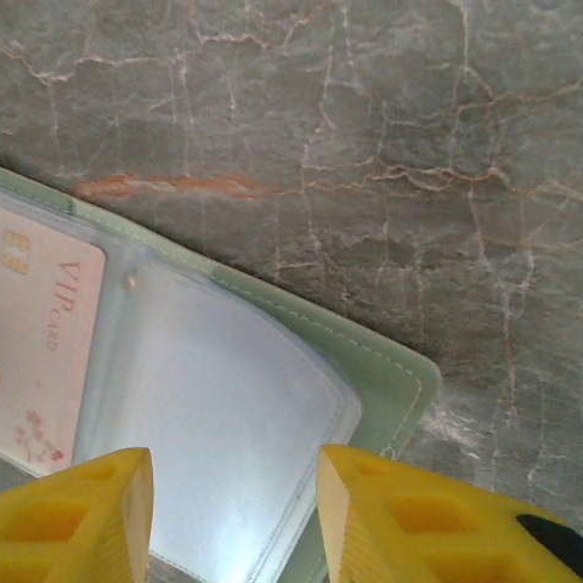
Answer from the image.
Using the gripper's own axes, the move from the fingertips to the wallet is 42mm left, 1mm up and 45mm forward.
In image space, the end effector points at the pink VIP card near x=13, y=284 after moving up.
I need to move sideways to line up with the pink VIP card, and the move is 63mm left.
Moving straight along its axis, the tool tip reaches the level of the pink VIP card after 54mm.
